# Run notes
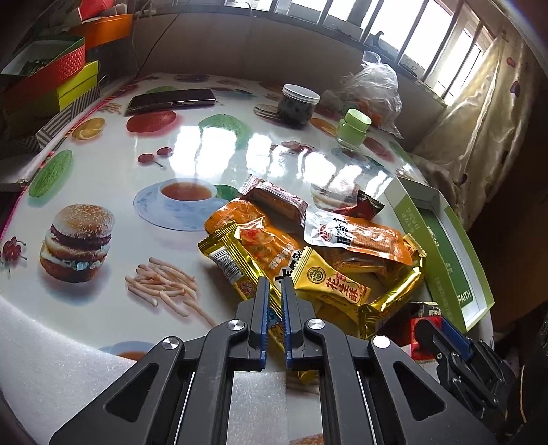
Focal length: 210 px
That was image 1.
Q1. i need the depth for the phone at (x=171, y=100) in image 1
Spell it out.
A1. Twenty-nine centimetres.

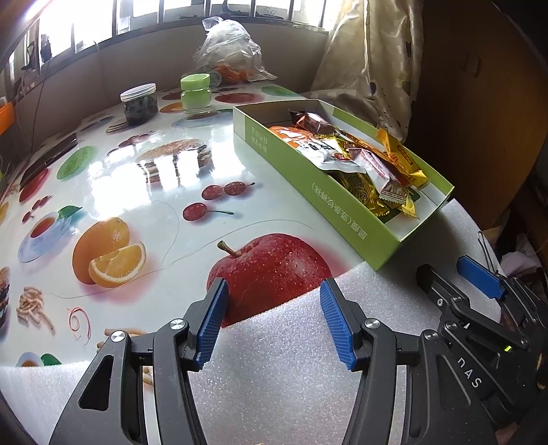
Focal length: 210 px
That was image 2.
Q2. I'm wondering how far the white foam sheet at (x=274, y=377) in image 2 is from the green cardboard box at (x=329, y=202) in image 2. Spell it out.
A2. Twelve centimetres.

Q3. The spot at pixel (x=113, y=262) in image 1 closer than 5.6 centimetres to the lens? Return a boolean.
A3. False

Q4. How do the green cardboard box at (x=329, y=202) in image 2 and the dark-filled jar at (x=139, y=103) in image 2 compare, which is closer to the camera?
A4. The green cardboard box.

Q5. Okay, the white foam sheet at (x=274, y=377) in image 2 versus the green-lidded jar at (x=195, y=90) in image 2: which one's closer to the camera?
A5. The white foam sheet.

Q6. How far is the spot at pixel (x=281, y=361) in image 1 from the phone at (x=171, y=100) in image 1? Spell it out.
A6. Forty centimetres.

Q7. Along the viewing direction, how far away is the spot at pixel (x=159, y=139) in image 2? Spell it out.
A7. Twenty-four centimetres.

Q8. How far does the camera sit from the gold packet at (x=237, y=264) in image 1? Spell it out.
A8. Fifteen centimetres.

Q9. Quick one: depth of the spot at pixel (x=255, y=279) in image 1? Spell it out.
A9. Fourteen centimetres.

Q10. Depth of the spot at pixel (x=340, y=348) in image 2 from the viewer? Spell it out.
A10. Eight centimetres.

